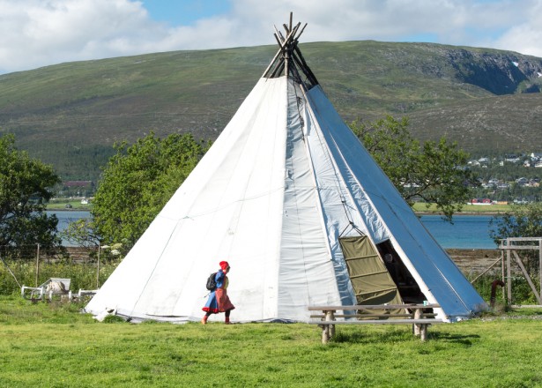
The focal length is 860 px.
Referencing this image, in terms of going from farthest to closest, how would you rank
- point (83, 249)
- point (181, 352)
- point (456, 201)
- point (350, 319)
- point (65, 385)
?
point (83, 249) → point (456, 201) → point (350, 319) → point (181, 352) → point (65, 385)

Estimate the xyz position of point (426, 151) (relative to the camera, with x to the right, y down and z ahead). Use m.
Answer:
(7.77, -2.14, 42.94)

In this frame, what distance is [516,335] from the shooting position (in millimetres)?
17562

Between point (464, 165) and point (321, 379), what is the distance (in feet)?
102

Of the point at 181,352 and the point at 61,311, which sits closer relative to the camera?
the point at 181,352

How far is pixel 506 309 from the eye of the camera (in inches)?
900

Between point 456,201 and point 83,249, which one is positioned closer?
point 456,201

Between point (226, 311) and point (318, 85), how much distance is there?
7730 mm

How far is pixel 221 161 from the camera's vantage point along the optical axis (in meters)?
22.7

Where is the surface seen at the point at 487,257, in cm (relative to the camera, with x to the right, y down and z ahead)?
(1661, 490, 6569)

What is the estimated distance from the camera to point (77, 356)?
590 inches

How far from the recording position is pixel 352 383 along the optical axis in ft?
42.8

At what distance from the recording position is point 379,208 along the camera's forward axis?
21531mm

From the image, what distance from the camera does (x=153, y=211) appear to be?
42562 millimetres

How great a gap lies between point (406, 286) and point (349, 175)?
126 inches

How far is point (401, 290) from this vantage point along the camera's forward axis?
72.6 feet

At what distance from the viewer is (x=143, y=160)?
185 ft

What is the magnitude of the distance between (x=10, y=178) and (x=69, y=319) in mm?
30612

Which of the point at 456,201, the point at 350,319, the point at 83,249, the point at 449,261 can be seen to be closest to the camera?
the point at 350,319

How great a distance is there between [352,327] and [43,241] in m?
35.5

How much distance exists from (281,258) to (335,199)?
218cm

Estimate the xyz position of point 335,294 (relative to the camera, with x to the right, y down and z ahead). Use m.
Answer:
(1.49, 2.34, 19.84)

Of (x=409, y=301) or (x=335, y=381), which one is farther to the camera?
(x=409, y=301)
